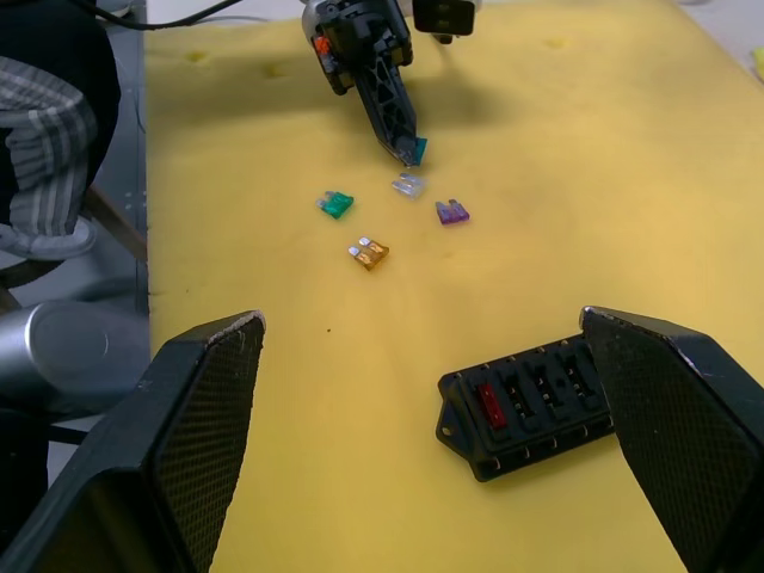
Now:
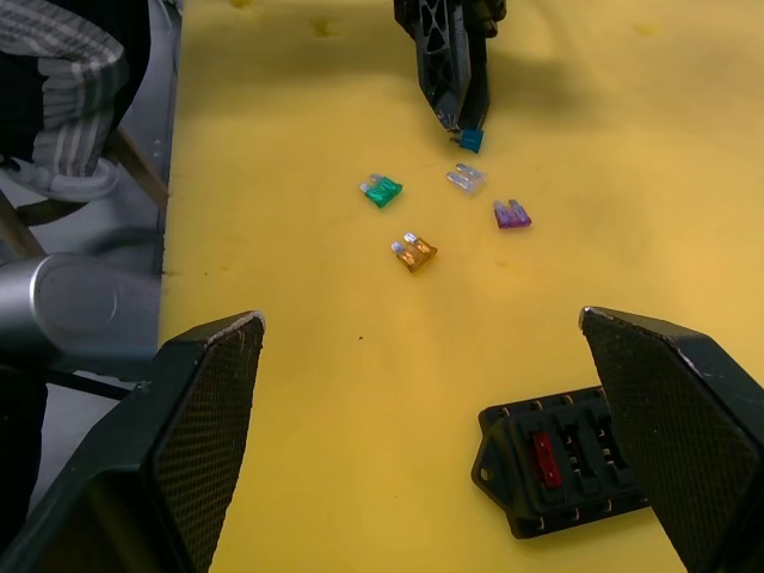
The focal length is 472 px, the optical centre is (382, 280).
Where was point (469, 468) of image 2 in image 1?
[433, 428]
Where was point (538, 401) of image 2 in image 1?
[487, 364]
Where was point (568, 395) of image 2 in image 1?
[513, 356]
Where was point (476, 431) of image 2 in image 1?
[437, 396]
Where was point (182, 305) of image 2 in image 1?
[169, 319]
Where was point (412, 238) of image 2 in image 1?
[366, 241]
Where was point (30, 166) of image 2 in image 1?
[9, 229]
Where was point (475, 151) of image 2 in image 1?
[417, 163]
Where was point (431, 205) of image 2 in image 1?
[380, 212]
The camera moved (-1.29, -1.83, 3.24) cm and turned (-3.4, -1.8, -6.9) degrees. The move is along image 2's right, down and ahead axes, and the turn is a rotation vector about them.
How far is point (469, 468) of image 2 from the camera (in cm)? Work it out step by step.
Match in image 1: (433, 428)
Lens distortion: small
Without the rotation = (433, 428) rotated by (3.4, 1.8, 6.9) degrees = (431, 404)
Shift in y = 404 - 468 = -64 px
Pixels from centre = 404 - 280 = 124 px
Depth = (focal length * move down - pixels from centre * move ahead) / shift = (472 * (-1.83) - 124 * 3.24) / (-64) = (-863.76 - 401.76) / (-64) = -1265.52 / (-64) = 19.8 cm
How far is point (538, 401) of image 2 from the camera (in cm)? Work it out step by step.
Match in image 1: (487, 364)
Lens distortion: small
Without the rotation = (487, 364) rotated by (3.4, 1.8, 6.9) degrees = (492, 349)
Shift in y = 349 - 401 = -52 px
Pixels from centre = 349 - 280 = 69 px
Depth = (focal length * move down - pixels from centre * move ahead) / shift = (472 * (-1.83) - 69 * 3.24) / (-52) = (-863.76 - 223.56) / (-52) = -1087.32 / (-52) = 20.9 cm
